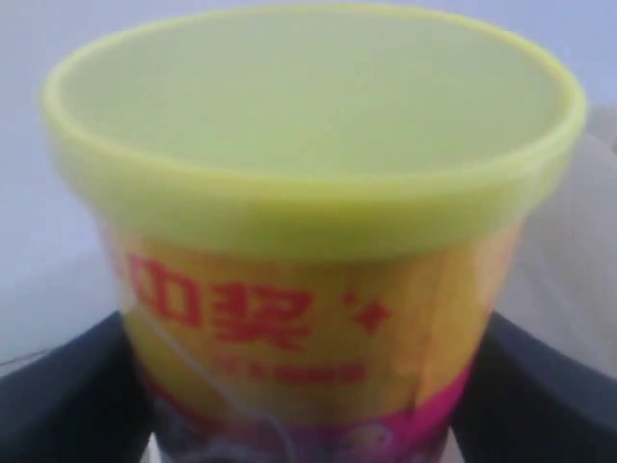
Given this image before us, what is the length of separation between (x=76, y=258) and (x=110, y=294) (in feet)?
0.229

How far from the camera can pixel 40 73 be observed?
9.35 inches

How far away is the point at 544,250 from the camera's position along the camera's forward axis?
457mm

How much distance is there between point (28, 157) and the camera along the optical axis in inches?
10.90

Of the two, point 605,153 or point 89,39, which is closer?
point 89,39

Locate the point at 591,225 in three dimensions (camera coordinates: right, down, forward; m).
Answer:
(0.236, 0.012, 0.397)

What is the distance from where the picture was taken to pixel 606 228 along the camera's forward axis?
1.256 ft

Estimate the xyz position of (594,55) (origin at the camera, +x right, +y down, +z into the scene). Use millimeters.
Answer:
(215, -116, 358)

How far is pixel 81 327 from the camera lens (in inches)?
18.00

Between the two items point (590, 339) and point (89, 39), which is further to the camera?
point (590, 339)

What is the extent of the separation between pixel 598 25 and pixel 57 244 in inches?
16.16

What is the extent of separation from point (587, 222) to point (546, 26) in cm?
17.4

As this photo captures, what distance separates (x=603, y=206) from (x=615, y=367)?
13.5 cm

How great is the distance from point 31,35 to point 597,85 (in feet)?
1.326

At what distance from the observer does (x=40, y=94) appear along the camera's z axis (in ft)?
0.807

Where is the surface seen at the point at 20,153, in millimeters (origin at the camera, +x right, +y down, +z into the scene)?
(-163, -32, 273)

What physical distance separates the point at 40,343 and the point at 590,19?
53.1cm

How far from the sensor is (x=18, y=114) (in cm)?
25.3

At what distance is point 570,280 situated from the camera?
0.438m

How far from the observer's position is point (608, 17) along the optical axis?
0.327 m
